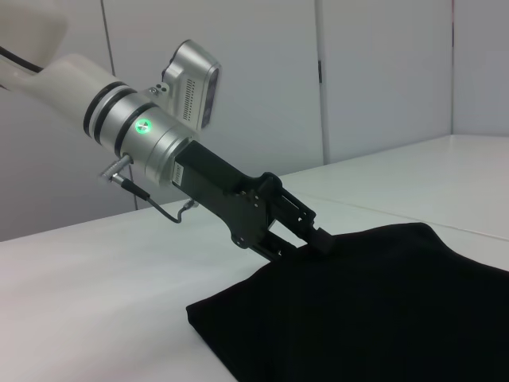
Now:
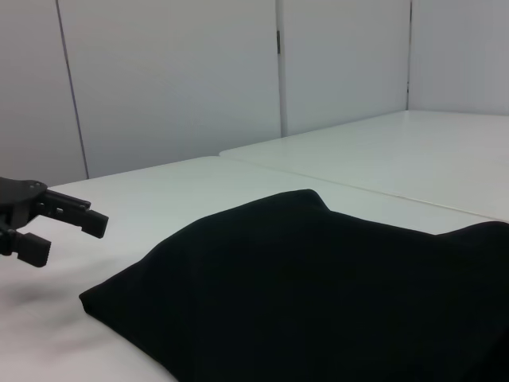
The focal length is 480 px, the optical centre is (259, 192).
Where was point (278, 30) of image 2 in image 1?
[320, 60]
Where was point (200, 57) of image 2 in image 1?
[243, 88]
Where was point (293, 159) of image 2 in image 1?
[337, 187]
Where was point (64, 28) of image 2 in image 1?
[117, 64]
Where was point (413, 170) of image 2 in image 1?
[463, 198]
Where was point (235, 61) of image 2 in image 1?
[277, 91]
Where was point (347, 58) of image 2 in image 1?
[389, 84]
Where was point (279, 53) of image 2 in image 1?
[321, 82]
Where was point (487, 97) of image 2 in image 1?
out of view
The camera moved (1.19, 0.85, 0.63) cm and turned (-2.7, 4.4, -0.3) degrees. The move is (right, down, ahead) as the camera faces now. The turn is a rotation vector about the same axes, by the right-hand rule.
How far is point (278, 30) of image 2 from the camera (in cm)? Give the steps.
Same point in image 1: (320, 60)
Lens distortion: small
Corrected for the turn = (320, 60) rotated by (2.7, -4.4, 0.3) degrees = (284, 37)
Shift in y = 37 - 30 = 7 px, too small to triangulate
Estimated depth ≈ 98.3 cm
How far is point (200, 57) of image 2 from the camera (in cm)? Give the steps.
Same point in image 1: (243, 88)
Lens distortion: small
Corrected for the turn = (243, 88) rotated by (2.7, -4.4, 0.3) degrees = (206, 63)
Shift in x = 206 - 200 = 6 px, too small to triangulate
Estimated depth ≈ 91.6 cm
